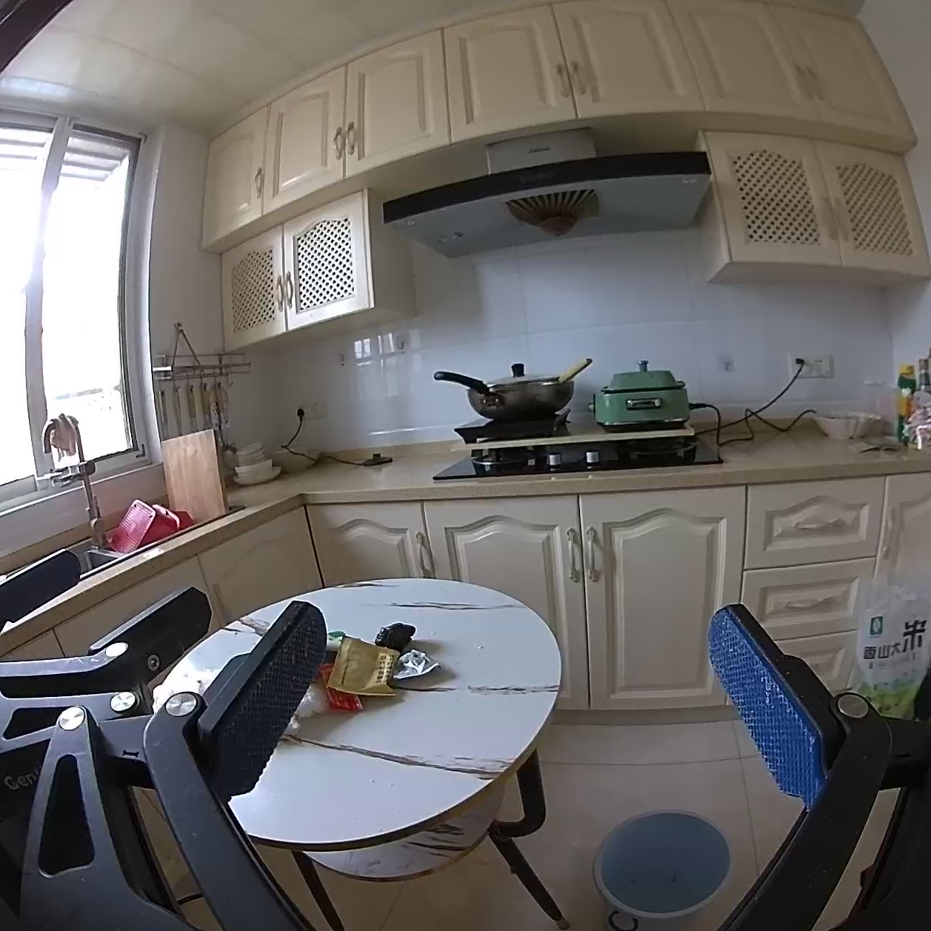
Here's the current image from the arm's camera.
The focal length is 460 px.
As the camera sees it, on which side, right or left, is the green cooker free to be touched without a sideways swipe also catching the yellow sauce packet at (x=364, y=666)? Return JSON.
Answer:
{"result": "right"}
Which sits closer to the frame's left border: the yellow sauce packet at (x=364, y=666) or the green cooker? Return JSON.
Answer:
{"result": "the yellow sauce packet"}
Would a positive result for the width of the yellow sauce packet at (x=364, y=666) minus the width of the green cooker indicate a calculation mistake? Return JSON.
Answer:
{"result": "yes"}
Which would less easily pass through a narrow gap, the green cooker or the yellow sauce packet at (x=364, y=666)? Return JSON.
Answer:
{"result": "the green cooker"}
